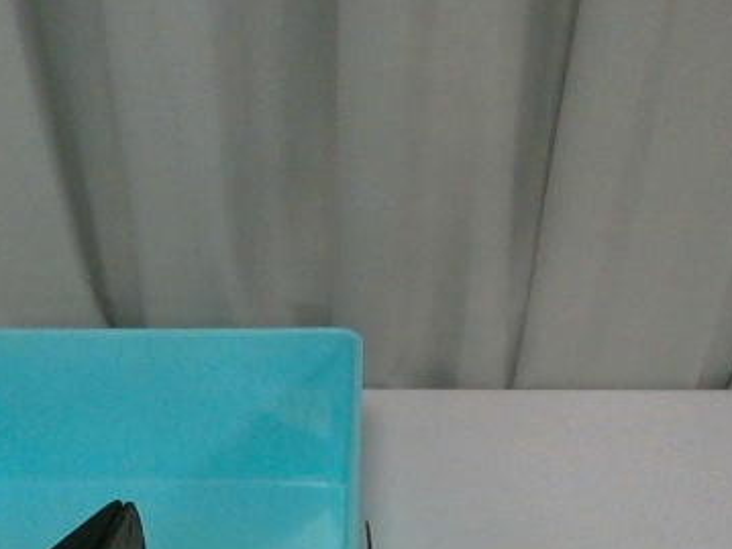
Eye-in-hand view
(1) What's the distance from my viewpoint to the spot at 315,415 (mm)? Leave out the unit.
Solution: 456
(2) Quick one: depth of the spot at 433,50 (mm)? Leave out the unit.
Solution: 446
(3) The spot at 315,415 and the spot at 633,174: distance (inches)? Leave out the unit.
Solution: 9.0
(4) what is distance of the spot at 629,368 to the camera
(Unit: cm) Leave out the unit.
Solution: 55.9
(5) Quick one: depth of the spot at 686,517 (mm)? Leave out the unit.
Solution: 457
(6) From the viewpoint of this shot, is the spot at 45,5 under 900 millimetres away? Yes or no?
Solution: Yes
